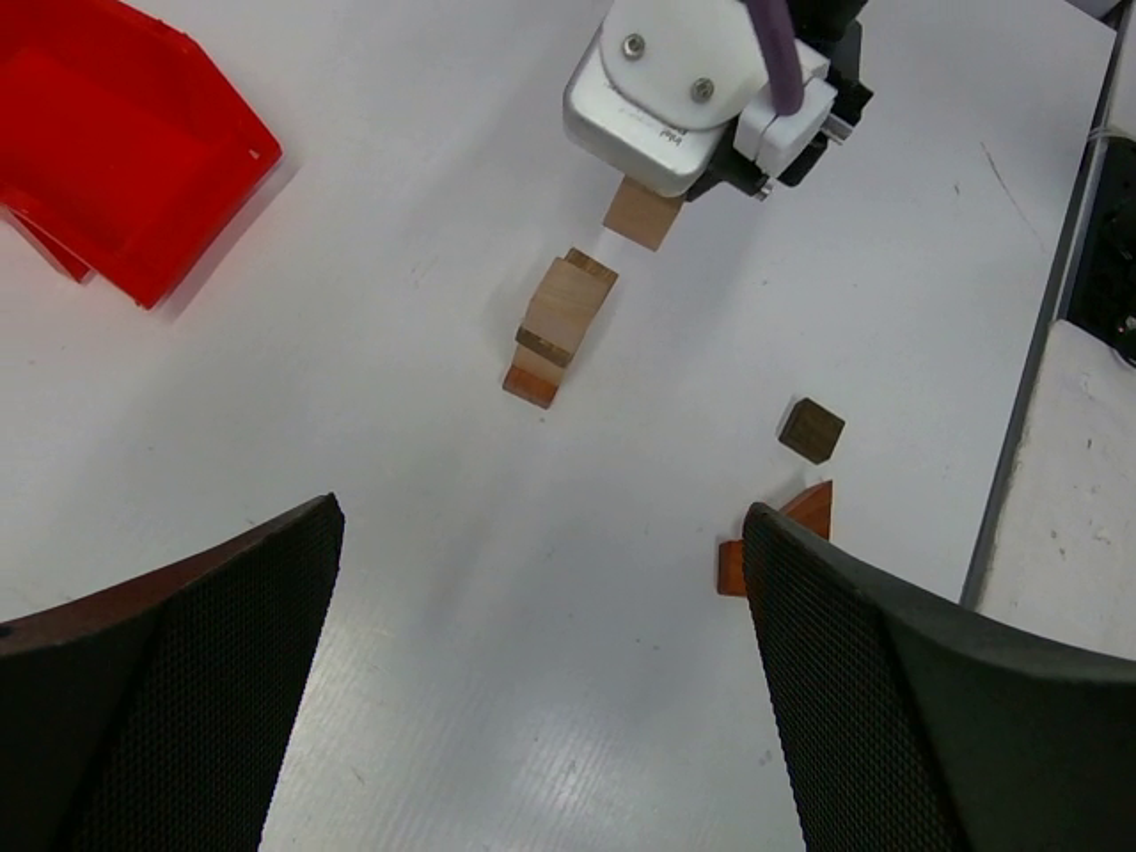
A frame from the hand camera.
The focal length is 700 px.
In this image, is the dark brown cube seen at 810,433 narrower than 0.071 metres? yes
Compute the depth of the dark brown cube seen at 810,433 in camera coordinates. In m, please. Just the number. 0.424
